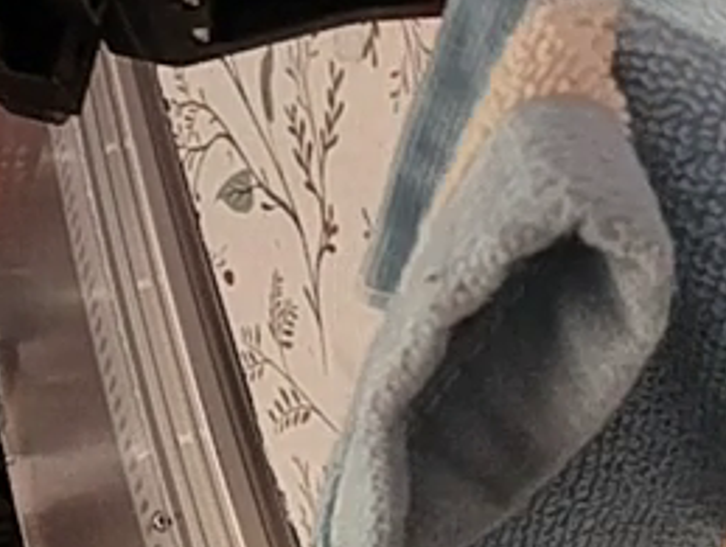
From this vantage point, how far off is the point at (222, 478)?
That's 0.366 meters.
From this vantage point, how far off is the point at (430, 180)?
That's 0.192 meters.
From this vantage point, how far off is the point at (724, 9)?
That's 0.135 meters.
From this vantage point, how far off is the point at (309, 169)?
That's 0.280 meters.
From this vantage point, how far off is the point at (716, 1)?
That's 0.136 meters.
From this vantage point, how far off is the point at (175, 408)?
That's 0.407 meters.
